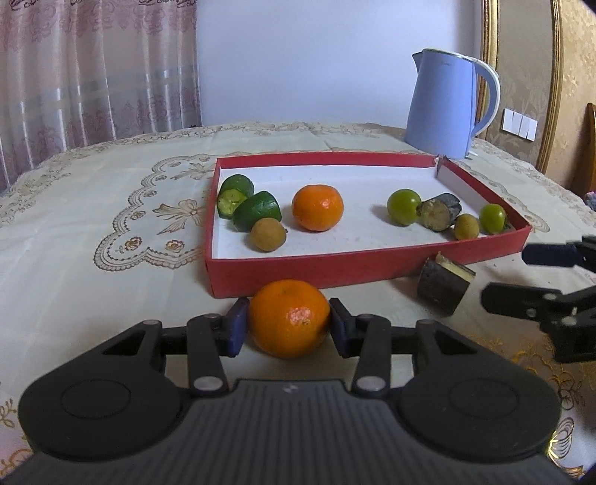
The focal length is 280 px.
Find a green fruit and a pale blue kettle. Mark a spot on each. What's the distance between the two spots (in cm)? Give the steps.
Green fruit: pixel (402, 204), depth: about 24.7 cm
Pale blue kettle: pixel (441, 127), depth: about 47.6 cm
Offset in the image plane: about 28.0 cm
Depth offset = 47.6 - 24.7 = 22.9 cm
Total distance = sqrt(offset in the image plane^2 + depth offset^2) = sqrt(28.0^2 + 22.9^2) = 36.2 cm
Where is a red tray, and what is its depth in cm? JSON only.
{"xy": [280, 174], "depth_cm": 32.5}
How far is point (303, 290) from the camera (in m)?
0.13
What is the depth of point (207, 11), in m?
0.92
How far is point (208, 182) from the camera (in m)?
0.33
